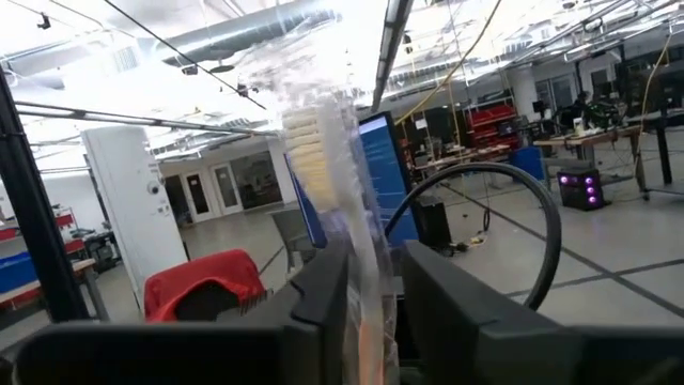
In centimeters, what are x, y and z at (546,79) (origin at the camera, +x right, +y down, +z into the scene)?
(301.9, -168.0, 507.6)

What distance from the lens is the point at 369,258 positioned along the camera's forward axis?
0.107 meters

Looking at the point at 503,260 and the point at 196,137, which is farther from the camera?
the point at 196,137

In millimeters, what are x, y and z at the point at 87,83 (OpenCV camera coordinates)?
(-2517, -1082, 3391)

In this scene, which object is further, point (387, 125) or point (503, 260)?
point (503, 260)

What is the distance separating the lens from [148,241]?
4.017m

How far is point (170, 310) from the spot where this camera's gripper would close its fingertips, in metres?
1.596

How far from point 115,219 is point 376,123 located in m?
3.958

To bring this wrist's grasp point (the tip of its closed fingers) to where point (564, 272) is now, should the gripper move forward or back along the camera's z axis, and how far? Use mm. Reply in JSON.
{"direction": "forward", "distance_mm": 2762}

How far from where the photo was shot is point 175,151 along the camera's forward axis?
15.986 ft

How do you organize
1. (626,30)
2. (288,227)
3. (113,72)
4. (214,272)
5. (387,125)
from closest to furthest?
(387,125) < (214,272) < (288,227) < (113,72) < (626,30)

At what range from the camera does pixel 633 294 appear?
2.382 metres

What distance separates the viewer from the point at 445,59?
204.23 inches

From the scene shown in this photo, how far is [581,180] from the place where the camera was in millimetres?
4089

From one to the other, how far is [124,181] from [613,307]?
4.657 m

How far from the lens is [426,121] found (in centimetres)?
549.9

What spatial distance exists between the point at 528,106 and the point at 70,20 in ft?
18.507

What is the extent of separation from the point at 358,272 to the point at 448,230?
4110mm

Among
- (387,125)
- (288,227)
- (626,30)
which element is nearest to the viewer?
(387,125)

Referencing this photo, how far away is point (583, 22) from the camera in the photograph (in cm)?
473.6

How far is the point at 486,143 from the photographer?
214.92 inches

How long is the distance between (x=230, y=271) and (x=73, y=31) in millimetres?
2968

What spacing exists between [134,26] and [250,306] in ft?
10.284

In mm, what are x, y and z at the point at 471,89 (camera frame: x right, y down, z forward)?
(2007, -1612, 5342)

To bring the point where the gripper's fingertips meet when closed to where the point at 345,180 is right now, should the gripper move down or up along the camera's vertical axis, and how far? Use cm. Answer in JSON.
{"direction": "up", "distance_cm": 2.3}

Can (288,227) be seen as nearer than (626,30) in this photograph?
Yes

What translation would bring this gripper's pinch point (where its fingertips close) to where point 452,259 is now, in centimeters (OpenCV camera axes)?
(116.8, 68.1, 358.3)
